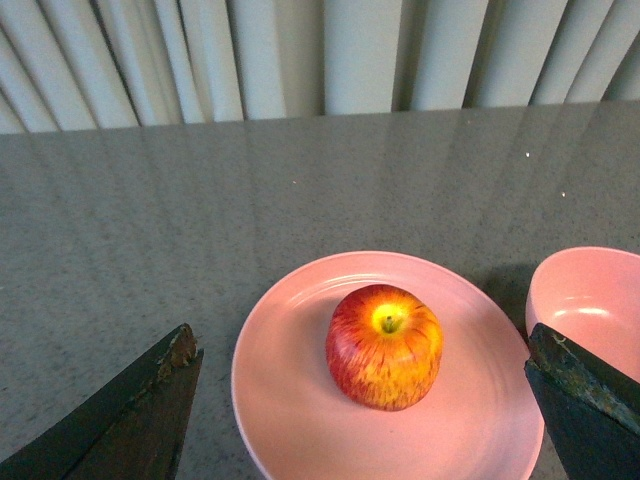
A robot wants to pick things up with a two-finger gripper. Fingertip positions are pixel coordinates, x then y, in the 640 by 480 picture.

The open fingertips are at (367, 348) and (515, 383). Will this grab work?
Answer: No

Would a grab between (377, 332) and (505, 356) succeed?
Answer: No

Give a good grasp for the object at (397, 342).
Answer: [[313, 332], [453, 373]]

